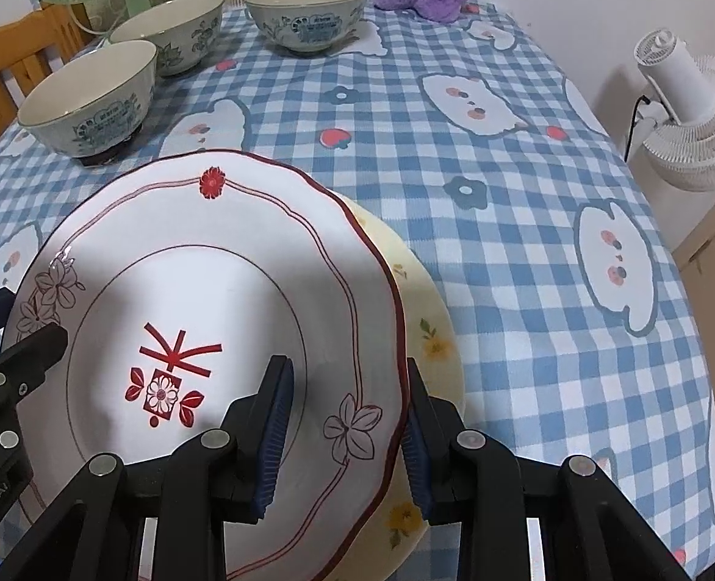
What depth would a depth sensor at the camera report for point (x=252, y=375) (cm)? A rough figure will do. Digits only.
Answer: 13
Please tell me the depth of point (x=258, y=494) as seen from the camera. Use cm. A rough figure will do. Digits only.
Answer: 7
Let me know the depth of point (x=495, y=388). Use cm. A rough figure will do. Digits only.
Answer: 17
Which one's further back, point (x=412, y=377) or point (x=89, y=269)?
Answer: point (x=89, y=269)
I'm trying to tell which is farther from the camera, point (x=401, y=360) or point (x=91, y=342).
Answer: point (x=91, y=342)
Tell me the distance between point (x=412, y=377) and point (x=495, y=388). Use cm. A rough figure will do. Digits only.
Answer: 9
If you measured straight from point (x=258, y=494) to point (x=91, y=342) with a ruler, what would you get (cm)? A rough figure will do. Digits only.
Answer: 12
